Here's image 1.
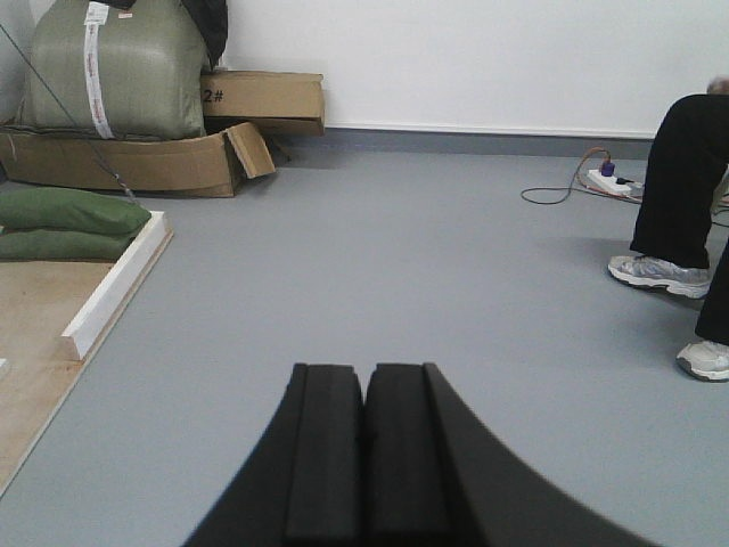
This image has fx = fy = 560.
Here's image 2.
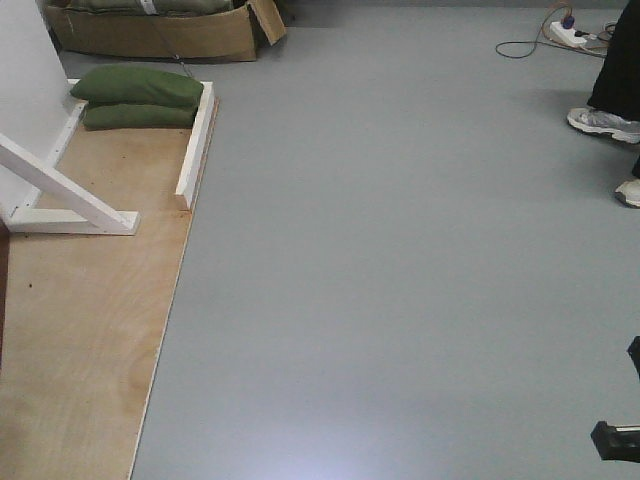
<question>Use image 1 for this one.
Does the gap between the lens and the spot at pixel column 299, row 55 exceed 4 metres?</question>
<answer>No</answer>
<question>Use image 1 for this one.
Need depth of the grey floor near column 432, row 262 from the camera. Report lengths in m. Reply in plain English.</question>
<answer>Maybe 1.88 metres.</answer>
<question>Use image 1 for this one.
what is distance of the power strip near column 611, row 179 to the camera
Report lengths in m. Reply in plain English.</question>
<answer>Approximately 2.43 metres.</answer>
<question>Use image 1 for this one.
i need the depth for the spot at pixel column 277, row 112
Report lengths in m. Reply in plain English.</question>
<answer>Around 2.33 metres.</answer>
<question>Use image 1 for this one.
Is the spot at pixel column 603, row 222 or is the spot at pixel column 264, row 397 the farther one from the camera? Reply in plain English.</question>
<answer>the spot at pixel column 603, row 222</answer>
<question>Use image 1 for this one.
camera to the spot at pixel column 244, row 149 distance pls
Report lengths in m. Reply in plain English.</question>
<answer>Close to 2.21 metres.</answer>
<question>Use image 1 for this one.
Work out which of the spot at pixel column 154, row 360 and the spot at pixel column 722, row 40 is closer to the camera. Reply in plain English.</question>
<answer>I'd say the spot at pixel column 154, row 360.</answer>
